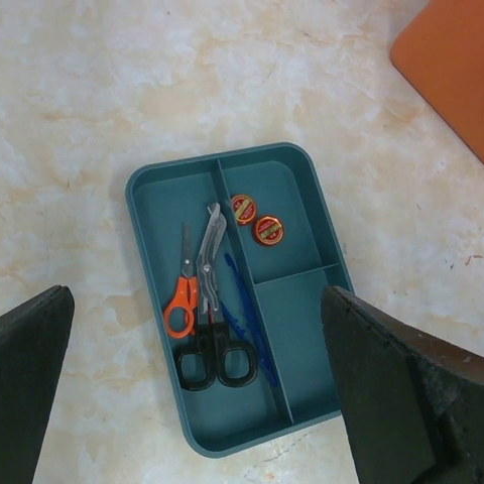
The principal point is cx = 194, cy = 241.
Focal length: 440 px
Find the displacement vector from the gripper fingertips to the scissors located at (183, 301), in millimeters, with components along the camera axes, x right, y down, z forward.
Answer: [-9, 27, 185]
